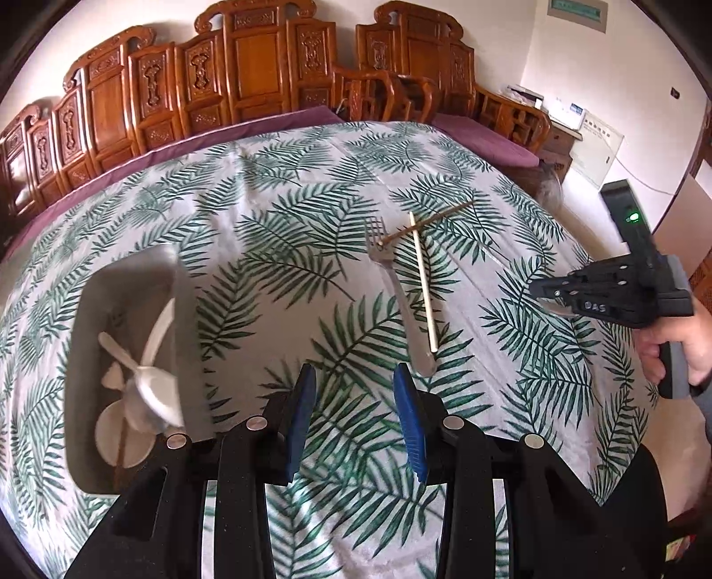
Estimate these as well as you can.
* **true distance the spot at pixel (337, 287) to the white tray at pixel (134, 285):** 21.5cm
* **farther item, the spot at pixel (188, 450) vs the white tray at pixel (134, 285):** the white tray at pixel (134, 285)
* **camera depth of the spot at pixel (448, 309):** 24.7cm
